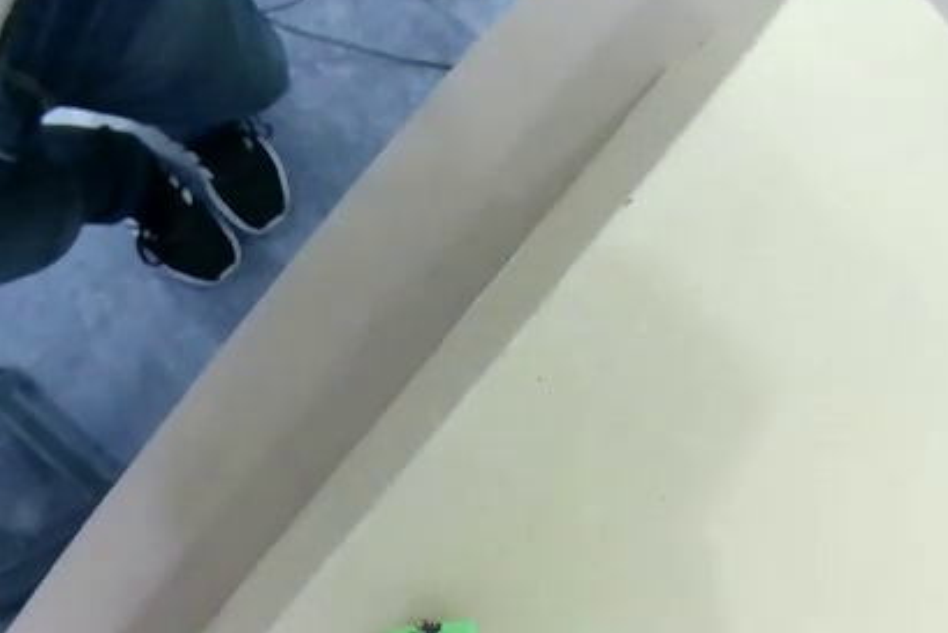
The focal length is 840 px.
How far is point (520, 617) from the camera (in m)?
0.155
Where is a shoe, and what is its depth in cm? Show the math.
Position in the image: (242, 172)
Edge pixels: (206, 198), (278, 161)
Size in pixels = sqrt((278 - 206)^2 + (198 - 161)^2) = 81 px
Physical size: about 11.0 cm
Depth = focal length * physical size / size in pixels = 840 * 11.0 / 81 = 114.1 cm
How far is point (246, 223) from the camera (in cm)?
111.0
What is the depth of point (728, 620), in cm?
15.6
